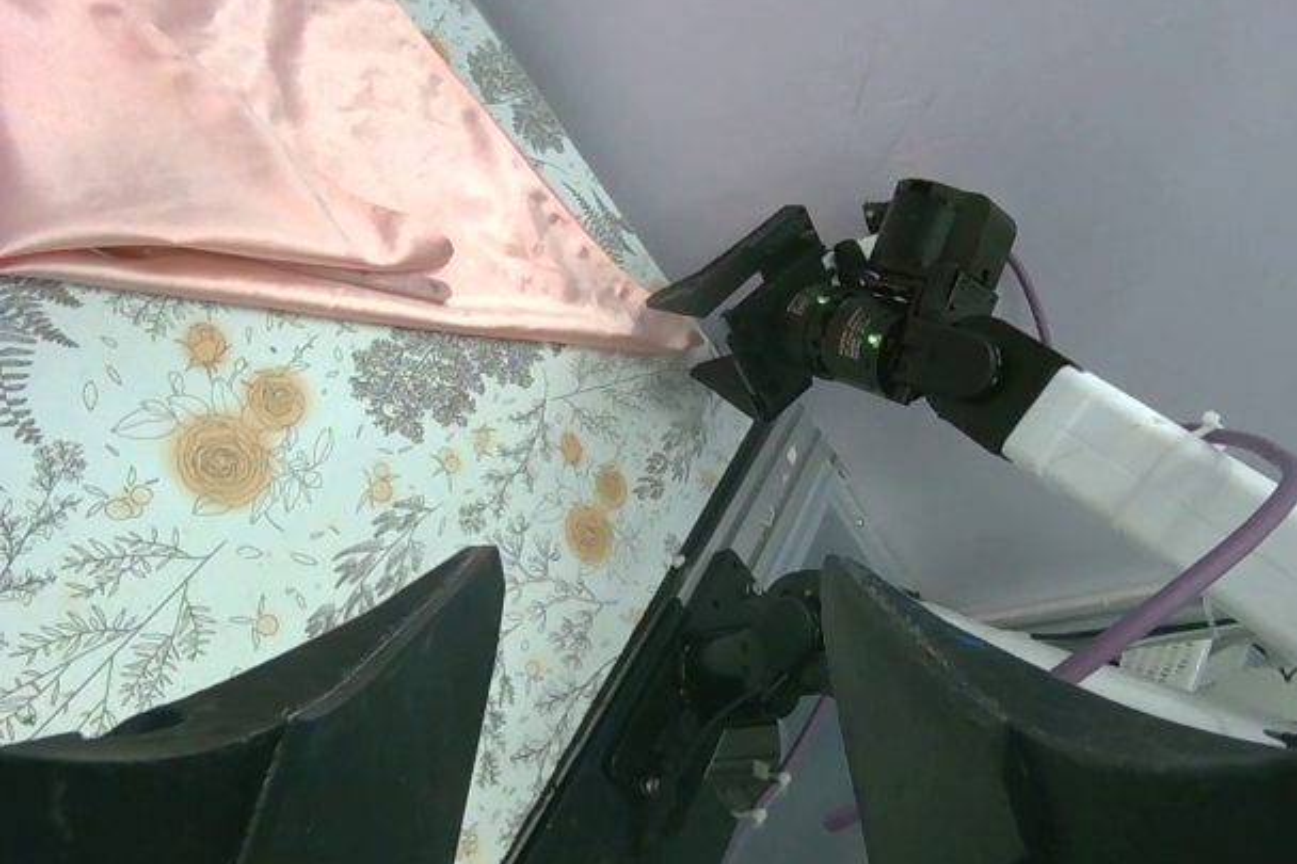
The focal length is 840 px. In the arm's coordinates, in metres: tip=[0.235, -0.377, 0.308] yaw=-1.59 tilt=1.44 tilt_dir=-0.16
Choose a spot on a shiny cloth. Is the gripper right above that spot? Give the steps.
Shiny cloth: pixel (235, 129)
Going straight down, the gripper lands at: (131, 752)
Error right in the image ≈ -0.044 m (measured parallel to the ground, though from here the point appears right of the landing spot)
Error up in the image ≈ 0.295 m
Image right, in the arm's axes = (cos(yaw), sin(yaw)) = (cos(-1.59), sin(-1.59)) = (-0.019, -1.000)
Image up, in the arm's axes = (-sin(yaw), cos(yaw)) = (1.000, -0.019)
Move = error right × image right + error up × image up = -0.044 × (-0.019, -1.000) + 0.295 × (1.000, -0.019) = (0.296, 0.038) m
New position = tip + move = (0.235, -0.377) + (0.296, 0.038) = (0.531, -0.339) m
Length of the move = √(0.296² + 0.038²) = 0.298 m
Lined up (within 0.02 m)? 0.298 ≥ 0.02, so no
